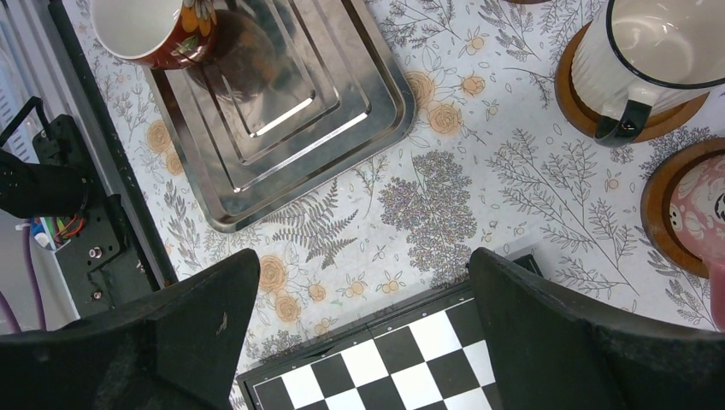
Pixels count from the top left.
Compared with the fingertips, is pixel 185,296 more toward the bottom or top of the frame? bottom
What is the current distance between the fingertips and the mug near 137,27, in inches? 15.7
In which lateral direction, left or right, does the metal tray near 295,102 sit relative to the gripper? left
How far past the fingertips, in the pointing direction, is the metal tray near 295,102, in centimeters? 25.2
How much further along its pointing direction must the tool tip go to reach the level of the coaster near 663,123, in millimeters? 154
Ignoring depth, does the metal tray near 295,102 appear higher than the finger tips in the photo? yes
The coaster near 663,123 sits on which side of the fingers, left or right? right
